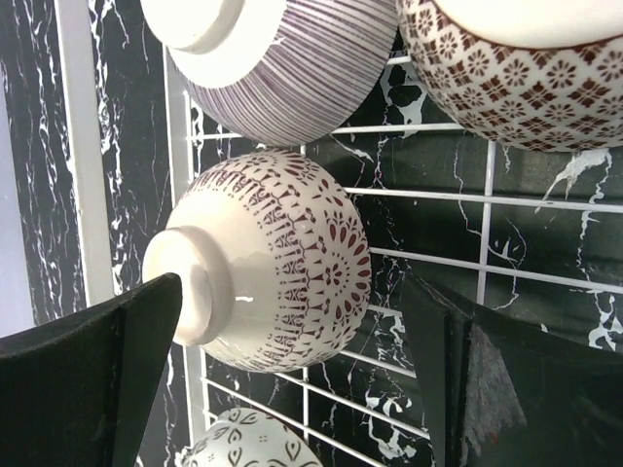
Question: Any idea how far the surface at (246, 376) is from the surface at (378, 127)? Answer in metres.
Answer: 0.21 metres

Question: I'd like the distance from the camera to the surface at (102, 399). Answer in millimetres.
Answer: 90 millimetres

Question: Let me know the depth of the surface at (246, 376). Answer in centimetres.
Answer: 30 centimetres

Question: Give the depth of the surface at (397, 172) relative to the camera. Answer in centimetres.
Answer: 20 centimetres

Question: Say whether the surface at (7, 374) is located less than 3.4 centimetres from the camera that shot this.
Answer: nope

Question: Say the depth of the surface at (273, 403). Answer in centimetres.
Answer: 29 centimetres

